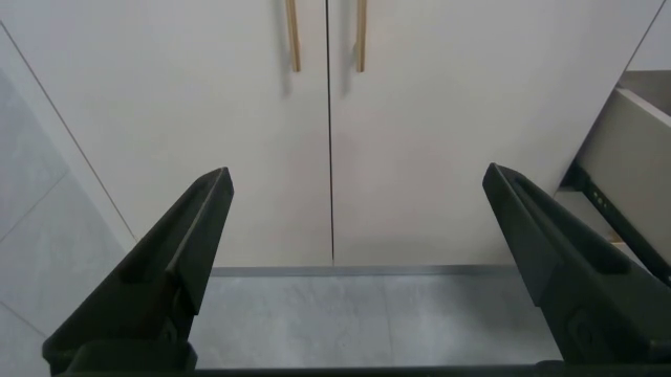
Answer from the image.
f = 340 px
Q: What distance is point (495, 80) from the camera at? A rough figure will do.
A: About 47 cm.
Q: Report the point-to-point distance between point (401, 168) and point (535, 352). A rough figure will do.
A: About 54 cm.
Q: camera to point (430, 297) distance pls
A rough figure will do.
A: About 83 cm.
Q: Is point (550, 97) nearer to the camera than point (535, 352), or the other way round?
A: Point (550, 97).
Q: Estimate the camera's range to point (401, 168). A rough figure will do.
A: About 58 cm.
